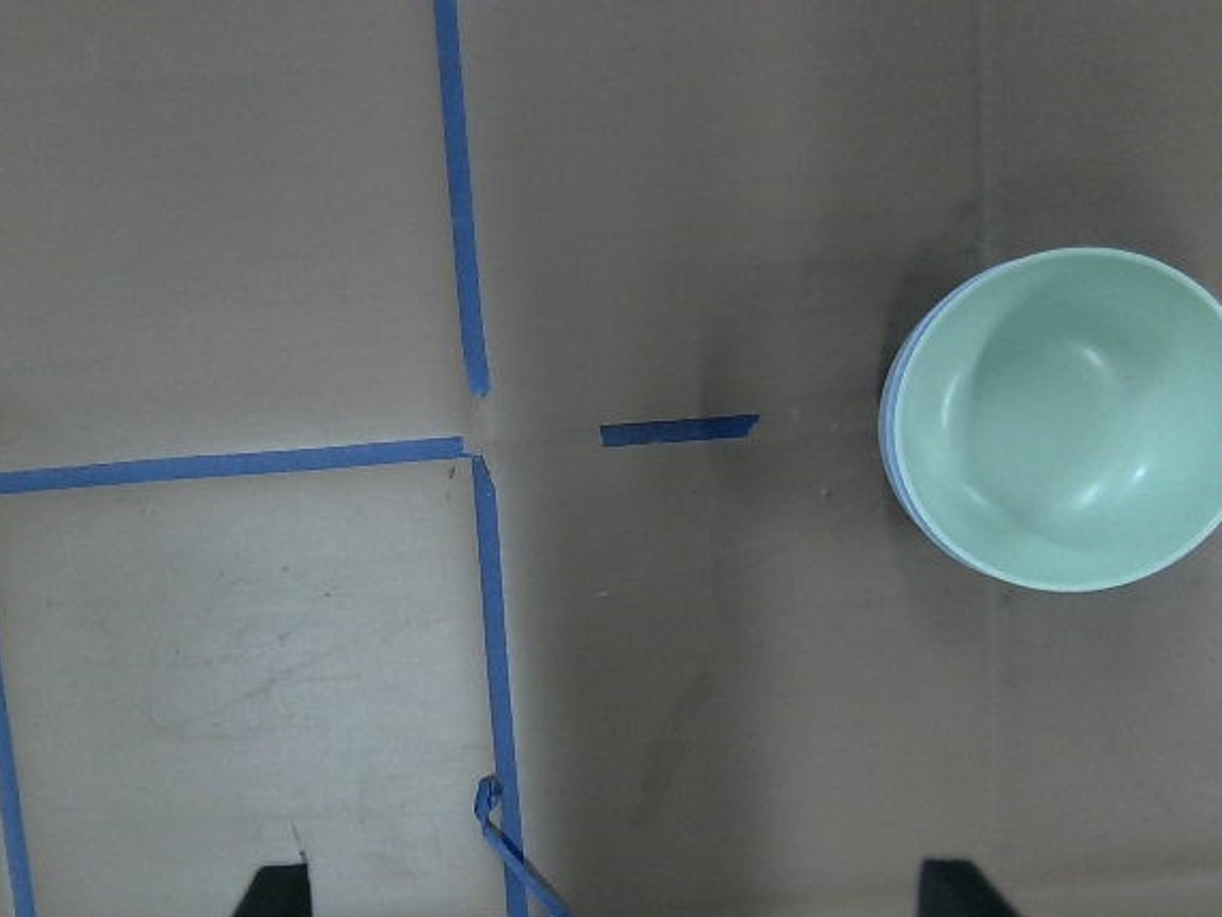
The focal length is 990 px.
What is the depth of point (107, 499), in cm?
46.1
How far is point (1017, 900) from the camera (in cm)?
49.1
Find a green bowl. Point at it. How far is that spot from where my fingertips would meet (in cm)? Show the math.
Where the fingertips would meet: pixel (620, 871), depth ≈ 16.0 cm
Green bowl: pixel (1054, 400), depth ≈ 44.9 cm
Ahead = object depth - fingertip depth = 44.9 - 16.0 = 28.9 cm
Right of the fingertips ≈ 21.8 cm
Down from the fingertips ≈ -10.9 cm
Distance = √(ahead² + right² + down²) = √(28.9² + 21.8² + (-10.9)²) = 37.8 cm
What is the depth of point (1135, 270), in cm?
38.8
